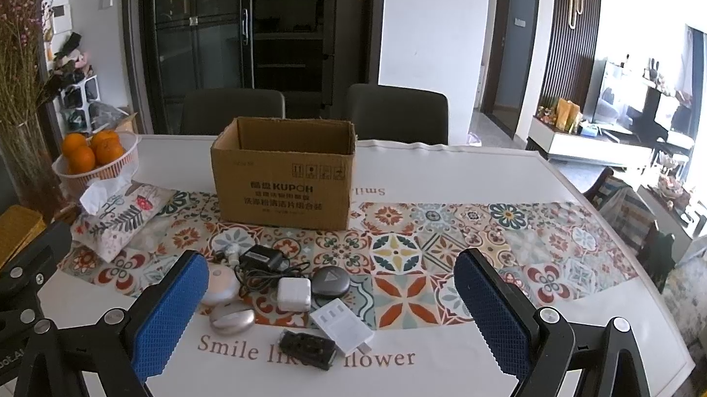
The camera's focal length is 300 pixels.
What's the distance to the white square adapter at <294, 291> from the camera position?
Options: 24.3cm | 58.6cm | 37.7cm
37.7cm
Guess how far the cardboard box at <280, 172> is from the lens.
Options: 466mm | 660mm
466mm
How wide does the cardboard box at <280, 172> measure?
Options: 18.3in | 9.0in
9.0in
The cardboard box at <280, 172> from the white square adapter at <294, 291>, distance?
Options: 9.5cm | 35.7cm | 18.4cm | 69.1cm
18.4cm
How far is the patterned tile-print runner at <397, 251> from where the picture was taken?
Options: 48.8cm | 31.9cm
48.8cm
